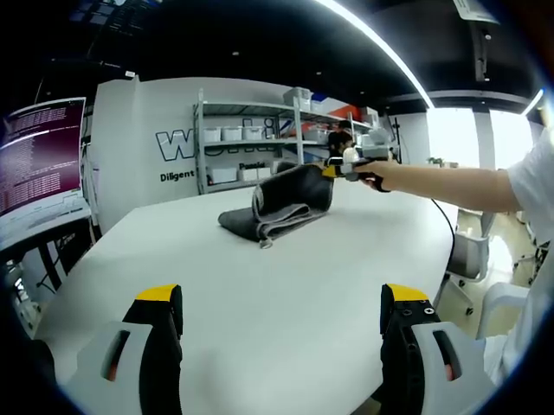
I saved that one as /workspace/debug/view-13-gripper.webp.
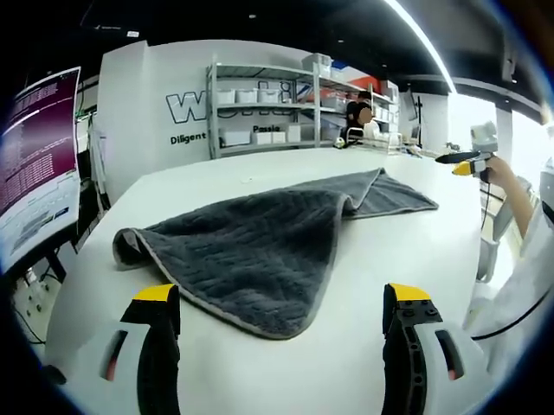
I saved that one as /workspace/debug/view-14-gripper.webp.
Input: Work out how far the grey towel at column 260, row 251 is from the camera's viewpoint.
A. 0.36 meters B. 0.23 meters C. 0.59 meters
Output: B
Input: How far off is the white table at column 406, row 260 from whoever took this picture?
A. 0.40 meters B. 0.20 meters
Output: B
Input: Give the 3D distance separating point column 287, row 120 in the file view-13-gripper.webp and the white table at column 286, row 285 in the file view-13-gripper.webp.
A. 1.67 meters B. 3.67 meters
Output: B
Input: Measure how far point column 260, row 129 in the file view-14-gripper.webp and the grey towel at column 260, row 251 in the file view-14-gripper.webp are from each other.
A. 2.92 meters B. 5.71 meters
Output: A
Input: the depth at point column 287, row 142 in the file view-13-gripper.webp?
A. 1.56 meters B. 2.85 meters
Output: B
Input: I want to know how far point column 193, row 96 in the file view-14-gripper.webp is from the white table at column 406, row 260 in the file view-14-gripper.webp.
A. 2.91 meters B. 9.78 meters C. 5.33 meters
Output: A
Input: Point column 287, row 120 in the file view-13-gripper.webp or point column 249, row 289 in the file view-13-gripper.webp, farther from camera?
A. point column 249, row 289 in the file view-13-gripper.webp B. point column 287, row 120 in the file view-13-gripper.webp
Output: B
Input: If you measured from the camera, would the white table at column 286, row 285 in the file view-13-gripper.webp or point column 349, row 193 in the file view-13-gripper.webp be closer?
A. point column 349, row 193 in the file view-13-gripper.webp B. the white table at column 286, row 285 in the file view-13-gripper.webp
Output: B
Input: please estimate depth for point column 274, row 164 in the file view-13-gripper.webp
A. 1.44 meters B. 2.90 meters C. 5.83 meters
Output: B
